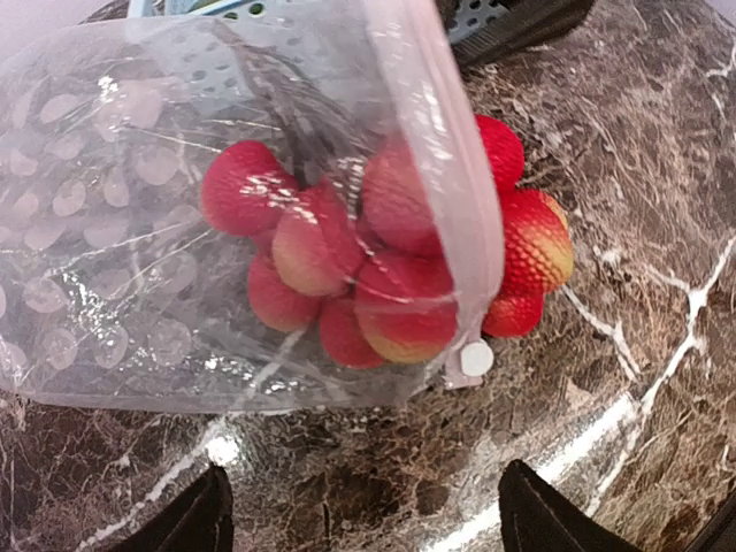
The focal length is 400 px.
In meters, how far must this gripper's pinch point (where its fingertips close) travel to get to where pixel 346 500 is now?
0.08

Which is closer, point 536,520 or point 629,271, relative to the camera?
point 536,520

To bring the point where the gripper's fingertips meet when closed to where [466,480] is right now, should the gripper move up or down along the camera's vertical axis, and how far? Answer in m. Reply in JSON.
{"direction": "down", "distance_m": 0.038}

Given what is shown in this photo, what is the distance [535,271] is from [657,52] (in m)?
0.31

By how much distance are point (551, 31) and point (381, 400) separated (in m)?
0.18

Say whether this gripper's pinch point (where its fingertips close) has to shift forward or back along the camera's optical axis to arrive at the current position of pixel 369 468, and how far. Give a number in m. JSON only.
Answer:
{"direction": "forward", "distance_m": 0.072}

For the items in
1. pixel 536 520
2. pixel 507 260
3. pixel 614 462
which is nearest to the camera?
pixel 536 520

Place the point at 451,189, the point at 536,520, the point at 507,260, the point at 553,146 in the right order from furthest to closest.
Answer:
1. the point at 553,146
2. the point at 507,260
3. the point at 451,189
4. the point at 536,520

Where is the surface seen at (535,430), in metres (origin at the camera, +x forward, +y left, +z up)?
(0.163, -0.083, -0.072)

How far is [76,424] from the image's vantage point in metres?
0.18

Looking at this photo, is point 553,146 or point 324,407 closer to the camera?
point 324,407

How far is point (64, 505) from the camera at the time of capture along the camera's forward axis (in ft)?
0.53

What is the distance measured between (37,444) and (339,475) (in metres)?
0.20

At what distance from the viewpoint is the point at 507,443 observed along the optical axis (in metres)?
0.16

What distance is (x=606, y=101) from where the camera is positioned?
0.725 ft

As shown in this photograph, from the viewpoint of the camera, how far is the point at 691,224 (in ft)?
0.61

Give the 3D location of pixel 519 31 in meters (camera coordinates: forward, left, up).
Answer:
(0.118, -0.060, 0.091)

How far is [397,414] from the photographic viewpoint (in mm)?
171

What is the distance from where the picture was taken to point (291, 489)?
163 mm

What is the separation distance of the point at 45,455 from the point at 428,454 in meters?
0.23

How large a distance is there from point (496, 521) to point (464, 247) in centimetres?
13.6

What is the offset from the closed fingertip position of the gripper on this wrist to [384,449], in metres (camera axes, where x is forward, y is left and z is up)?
(0.074, -0.010, -0.024)

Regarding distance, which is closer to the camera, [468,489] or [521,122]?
[468,489]

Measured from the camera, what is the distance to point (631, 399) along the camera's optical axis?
0.529 ft

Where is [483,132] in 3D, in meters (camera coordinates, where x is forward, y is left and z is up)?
(0.136, -0.047, 0.054)

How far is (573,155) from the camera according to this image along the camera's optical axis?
20.8 centimetres

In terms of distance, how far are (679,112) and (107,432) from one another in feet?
1.46
